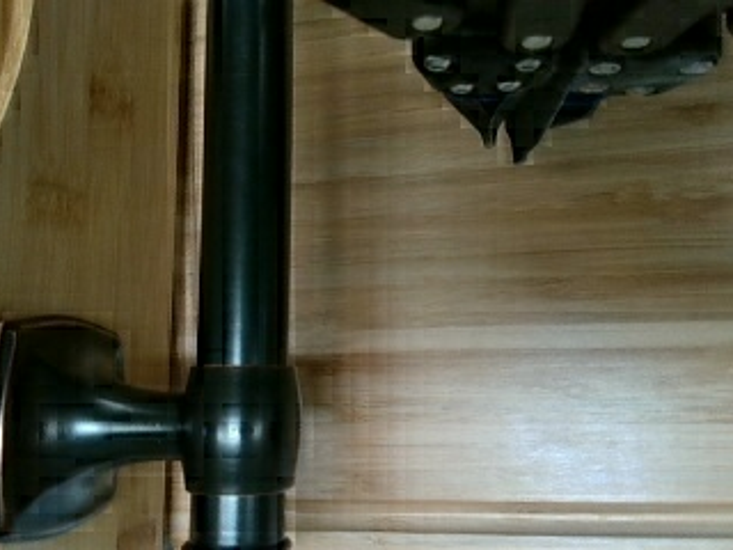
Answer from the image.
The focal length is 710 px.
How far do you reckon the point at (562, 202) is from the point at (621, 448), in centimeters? Approximately 7.7 cm.
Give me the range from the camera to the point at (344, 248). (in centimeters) Approximately 24.0 cm.
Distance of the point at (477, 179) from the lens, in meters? Approximately 0.233 m.
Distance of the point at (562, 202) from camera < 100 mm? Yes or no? No.
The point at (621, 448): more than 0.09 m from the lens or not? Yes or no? Yes.
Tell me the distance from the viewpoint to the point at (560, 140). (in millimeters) Approximately 228 mm.
